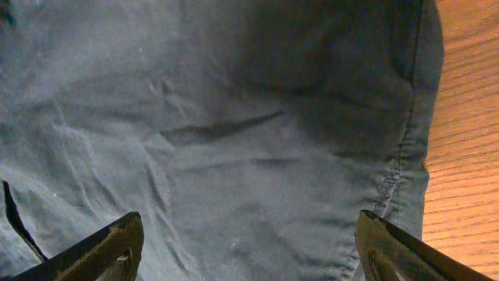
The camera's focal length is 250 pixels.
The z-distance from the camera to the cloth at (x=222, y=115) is 14.8 cm.
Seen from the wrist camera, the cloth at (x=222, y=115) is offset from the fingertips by 1.5 cm left.
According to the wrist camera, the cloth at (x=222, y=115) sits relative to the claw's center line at 2.2 cm up.
